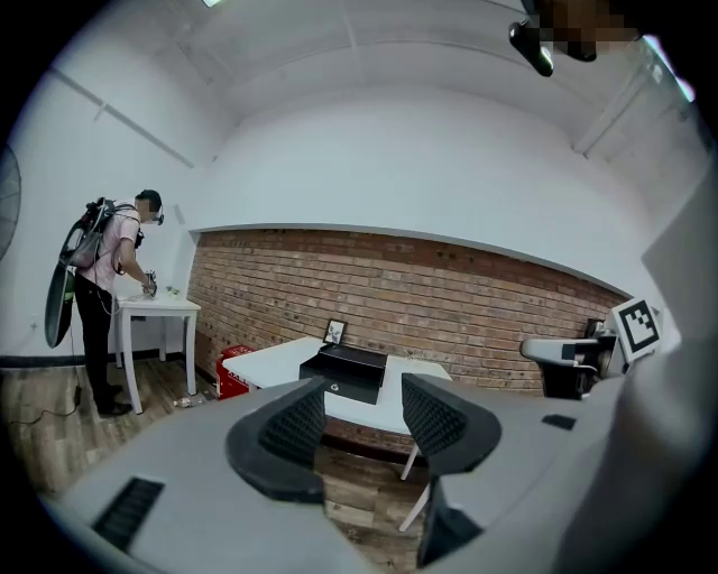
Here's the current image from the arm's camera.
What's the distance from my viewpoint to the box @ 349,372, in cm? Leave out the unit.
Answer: 55.3
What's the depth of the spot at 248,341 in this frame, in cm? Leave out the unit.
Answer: 109.5
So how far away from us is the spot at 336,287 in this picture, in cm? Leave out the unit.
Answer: 101.5
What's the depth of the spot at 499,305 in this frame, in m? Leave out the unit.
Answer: 0.818
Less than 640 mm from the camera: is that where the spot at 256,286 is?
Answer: no
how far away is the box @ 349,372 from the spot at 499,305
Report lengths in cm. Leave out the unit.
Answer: 90.4
